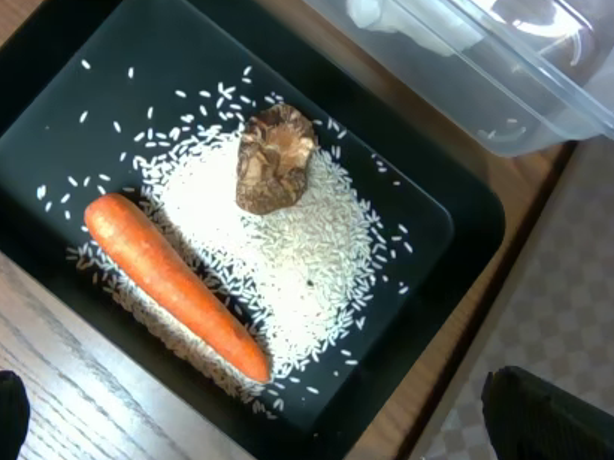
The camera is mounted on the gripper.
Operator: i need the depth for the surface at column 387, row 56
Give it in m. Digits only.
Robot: 0.297
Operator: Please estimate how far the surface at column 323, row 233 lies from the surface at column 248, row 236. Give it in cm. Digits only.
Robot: 4.4
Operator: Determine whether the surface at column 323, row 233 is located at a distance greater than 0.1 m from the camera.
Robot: yes
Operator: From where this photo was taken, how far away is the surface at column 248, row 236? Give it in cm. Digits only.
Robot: 28.3
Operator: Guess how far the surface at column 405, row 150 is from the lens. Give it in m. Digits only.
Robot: 0.286
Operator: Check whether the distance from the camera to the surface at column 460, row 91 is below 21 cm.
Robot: no
